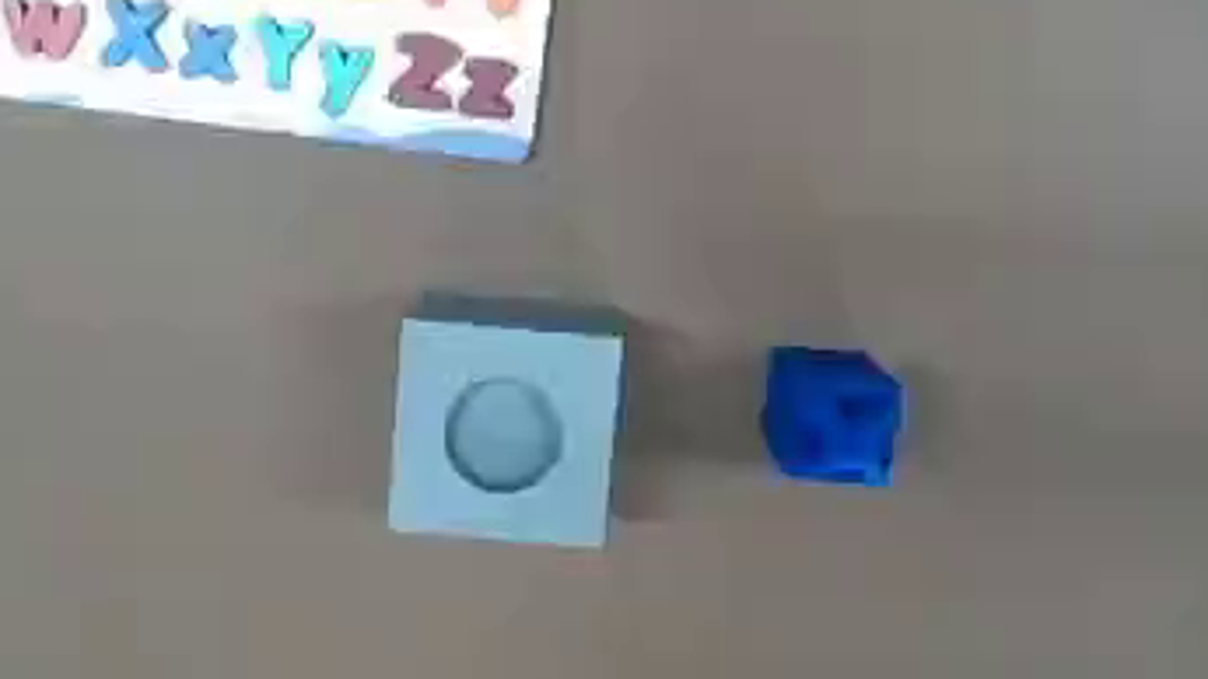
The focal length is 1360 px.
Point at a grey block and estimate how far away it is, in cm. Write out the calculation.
Position in the image: (505, 425)
Opposite edges: (397, 411), (614, 428)
Size in the image = sqrt((614 - 397)^2 + (428 - 411)^2) = 218 px
Actual size: about 8.9 cm
Depth = focal length * actual size / size in the image = 1360 * 8.9 / 218 = 55.5 cm
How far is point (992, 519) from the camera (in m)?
0.65
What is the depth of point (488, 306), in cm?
60.9
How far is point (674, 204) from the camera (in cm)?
62.0
